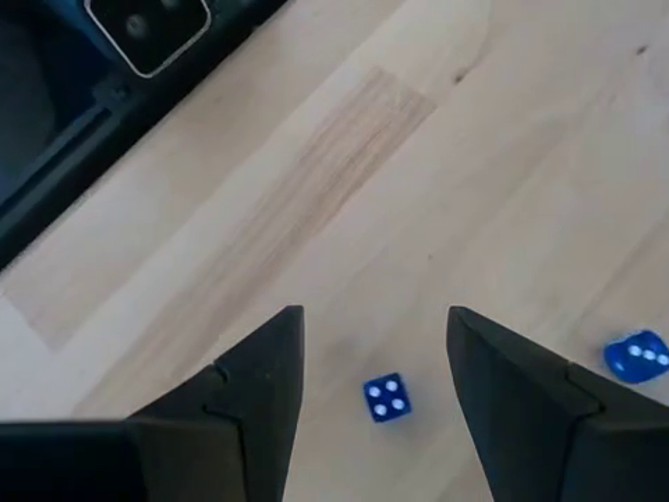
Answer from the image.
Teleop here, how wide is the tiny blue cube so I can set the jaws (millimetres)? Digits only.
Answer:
14
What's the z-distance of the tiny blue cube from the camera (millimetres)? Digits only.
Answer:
148
